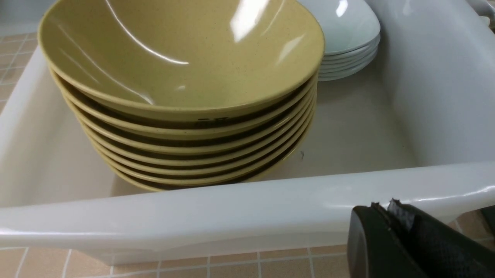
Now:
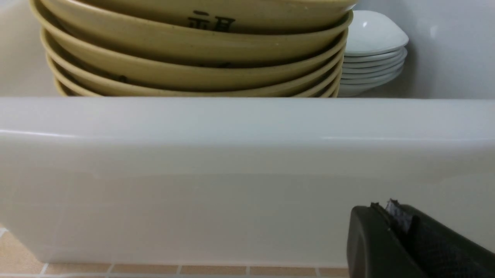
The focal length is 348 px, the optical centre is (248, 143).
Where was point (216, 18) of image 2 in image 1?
[214, 119]
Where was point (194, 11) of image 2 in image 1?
[198, 119]
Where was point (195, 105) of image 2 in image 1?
[210, 195]
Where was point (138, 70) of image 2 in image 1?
[162, 153]
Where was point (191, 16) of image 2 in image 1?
[197, 121]
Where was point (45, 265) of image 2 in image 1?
[112, 267]
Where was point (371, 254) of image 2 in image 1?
on the gripper
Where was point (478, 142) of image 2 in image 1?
hidden
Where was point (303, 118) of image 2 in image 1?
[282, 199]
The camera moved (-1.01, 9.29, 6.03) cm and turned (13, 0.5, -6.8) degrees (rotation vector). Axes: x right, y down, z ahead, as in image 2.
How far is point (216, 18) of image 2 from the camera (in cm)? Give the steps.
Match in image 1: (214, 119)
Lens distortion: small
With the camera's turn undone = (214, 119) rotated by (-13, -0.5, 6.8) degrees = (209, 194)
Parallax in y = 194 - 18 = 176 px
Pixels from centre = 194 - 143 = 51 px
Depth = (focal length · move down - pixels from centre · move ahead) / parallax = (348 · 9.29 - 51 · 6.03) / 176 = (3232.92 - 307.53) / 176 = 2925.39 / 176 = 16.6 cm
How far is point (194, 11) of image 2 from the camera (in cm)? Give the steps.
Match in image 1: (198, 119)
Lens distortion: small
With the camera's turn undone = (198, 119) rotated by (-13, -0.5, 6.8) degrees = (193, 192)
Parallax in y = 192 - 11 = 181 px
Pixels from centre = 192 - 143 = 49 px
Depth = (focal length · move down - pixels from centre · move ahead) / parallax = (348 · 9.29 - 49 · 6.03) / 181 = (3232.92 - 295.47) / 181 = 2937.45 / 181 = 16.2 cm
